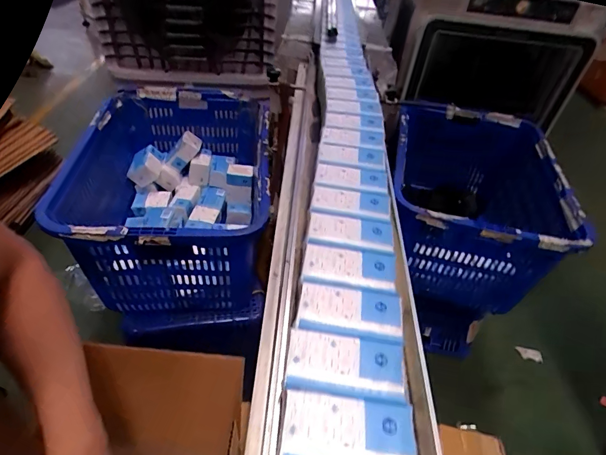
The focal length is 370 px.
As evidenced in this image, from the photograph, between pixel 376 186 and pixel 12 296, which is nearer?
pixel 12 296

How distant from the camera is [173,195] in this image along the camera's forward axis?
136.5cm

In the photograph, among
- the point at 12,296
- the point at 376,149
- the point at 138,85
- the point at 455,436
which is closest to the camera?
the point at 12,296

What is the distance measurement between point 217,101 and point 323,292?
108.5 centimetres

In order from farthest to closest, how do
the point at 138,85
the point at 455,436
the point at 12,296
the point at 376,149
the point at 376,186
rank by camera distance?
the point at 138,85 → the point at 455,436 → the point at 376,149 → the point at 376,186 → the point at 12,296

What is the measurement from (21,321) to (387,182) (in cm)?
51.9

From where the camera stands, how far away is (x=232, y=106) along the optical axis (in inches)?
52.37

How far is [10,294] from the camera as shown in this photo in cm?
34.4

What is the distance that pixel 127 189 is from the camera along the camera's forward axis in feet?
4.174

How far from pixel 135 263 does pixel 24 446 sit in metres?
0.551

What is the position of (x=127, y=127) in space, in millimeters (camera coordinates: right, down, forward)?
(-610, -347, 1296)

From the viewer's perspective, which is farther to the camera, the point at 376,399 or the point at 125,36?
the point at 125,36

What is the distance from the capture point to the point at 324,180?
60.6 centimetres

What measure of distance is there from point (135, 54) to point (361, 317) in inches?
58.19

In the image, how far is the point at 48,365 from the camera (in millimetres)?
348

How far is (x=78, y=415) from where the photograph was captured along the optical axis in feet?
1.145

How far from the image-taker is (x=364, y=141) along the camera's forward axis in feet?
2.357

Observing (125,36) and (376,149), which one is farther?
(125,36)

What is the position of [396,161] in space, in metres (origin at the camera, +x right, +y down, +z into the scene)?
(0.317, -0.223, 1.267)

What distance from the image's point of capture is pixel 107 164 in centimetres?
122.9

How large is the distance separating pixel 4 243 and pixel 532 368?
1.738 metres

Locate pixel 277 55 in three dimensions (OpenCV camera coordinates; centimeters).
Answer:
(-9.4, -63.9, 138.4)

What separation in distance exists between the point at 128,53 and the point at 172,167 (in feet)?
1.687
